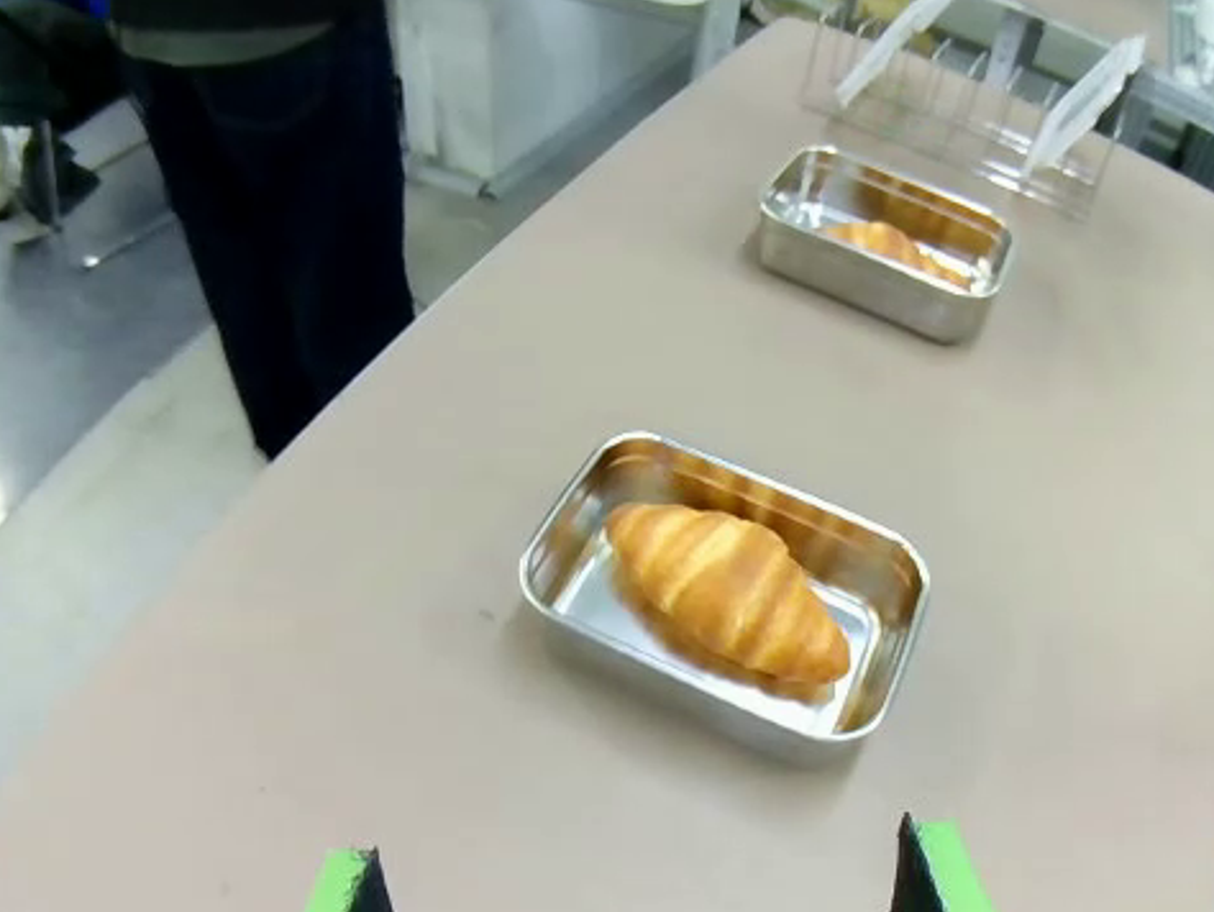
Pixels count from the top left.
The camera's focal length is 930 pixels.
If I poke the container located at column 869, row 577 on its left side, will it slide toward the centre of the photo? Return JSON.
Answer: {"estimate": "no"}
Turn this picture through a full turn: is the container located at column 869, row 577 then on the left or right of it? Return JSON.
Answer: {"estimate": "right"}
